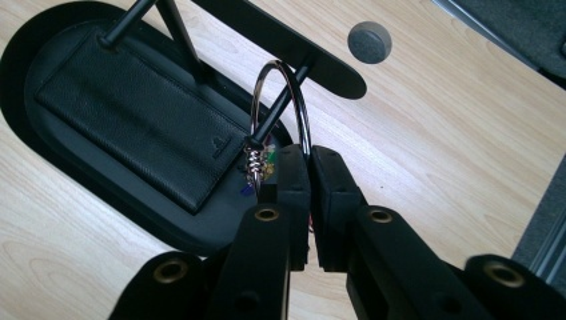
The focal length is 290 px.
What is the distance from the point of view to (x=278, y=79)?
1.001 ft

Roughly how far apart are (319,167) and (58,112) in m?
0.300

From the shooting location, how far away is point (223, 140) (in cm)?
29.3

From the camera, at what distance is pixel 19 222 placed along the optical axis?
27.3 centimetres

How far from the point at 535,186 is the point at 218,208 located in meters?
0.340

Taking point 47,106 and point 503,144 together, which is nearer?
point 47,106

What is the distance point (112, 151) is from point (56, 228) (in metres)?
0.089

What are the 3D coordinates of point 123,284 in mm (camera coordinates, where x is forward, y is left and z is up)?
(273, 151, -119)

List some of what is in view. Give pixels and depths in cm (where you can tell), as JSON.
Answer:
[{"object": "black wallet", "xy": [134, 114], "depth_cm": 29.0}, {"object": "metal key ring", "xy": [283, 107]}]

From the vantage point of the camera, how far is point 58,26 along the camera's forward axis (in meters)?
0.283

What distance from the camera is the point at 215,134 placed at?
293 millimetres

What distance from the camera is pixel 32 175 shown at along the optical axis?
27.8 cm

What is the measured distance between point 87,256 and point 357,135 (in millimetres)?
291

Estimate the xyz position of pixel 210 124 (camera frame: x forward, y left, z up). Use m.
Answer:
(0.293, 0.073, 0.036)

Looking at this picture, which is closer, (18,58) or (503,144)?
(18,58)

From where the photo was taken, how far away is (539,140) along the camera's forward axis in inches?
12.54

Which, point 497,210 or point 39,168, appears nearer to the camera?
point 39,168

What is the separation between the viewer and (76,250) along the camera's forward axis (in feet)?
0.898
